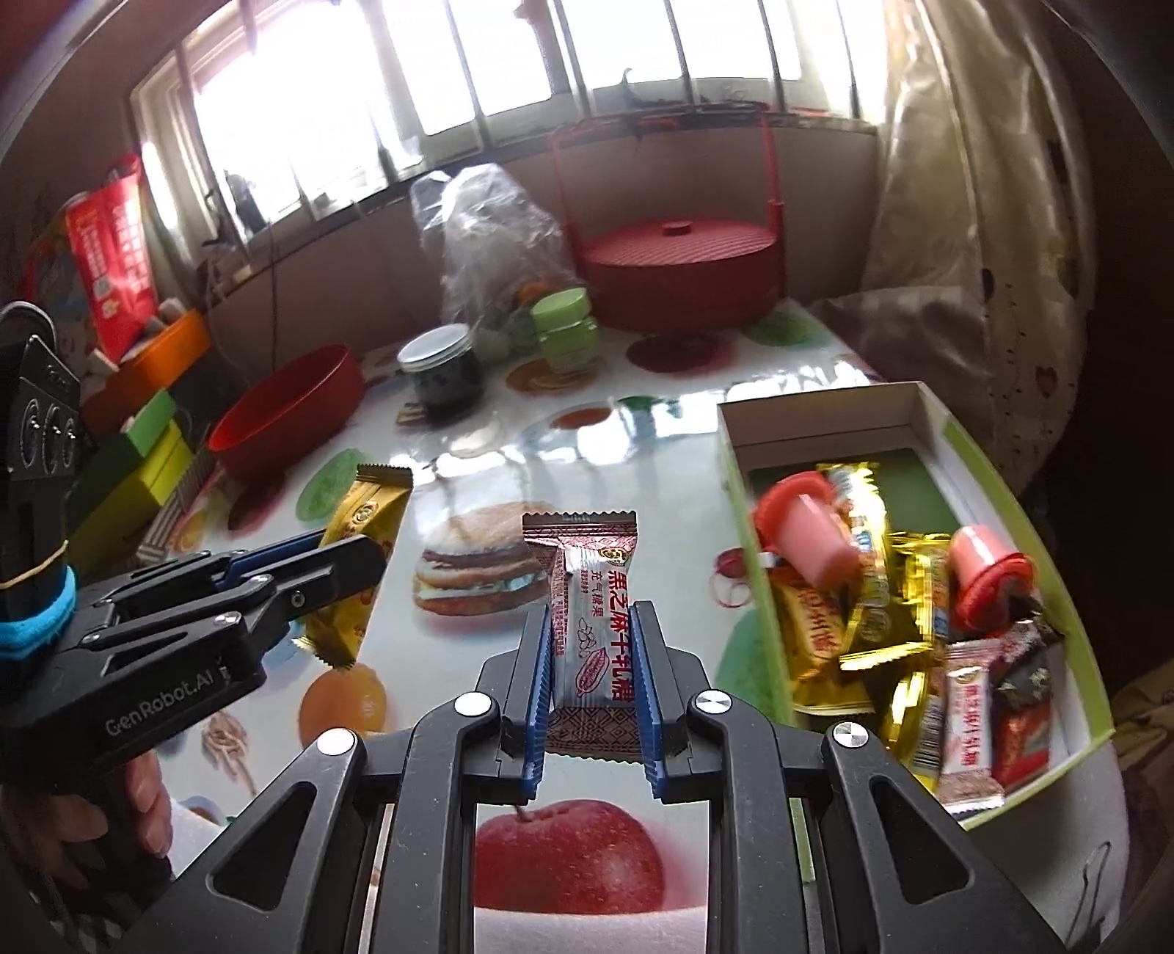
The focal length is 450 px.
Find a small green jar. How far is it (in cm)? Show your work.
Position in the image: (569, 332)
Endpoints: (538, 341), (596, 324)
Span in pixels = √((596 − 538)² + (341 − 324)²) = 60 px
True span ≈ 5.2 cm
Depth = focal length × true span ÷ span in pixels = 450 × 5.2 ÷ 60 = 39.0 cm
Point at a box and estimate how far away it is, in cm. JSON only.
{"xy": [899, 422], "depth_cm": 24.5}
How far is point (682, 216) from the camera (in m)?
0.506
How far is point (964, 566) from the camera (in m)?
0.150
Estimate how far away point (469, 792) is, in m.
0.064
